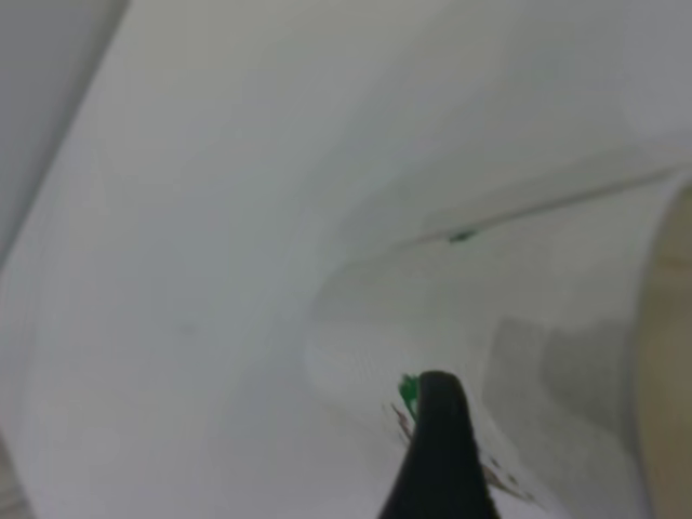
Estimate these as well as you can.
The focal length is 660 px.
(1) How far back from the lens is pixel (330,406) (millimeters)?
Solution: 311
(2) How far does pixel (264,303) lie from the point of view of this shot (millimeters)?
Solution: 330
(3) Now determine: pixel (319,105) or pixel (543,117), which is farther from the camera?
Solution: pixel (319,105)
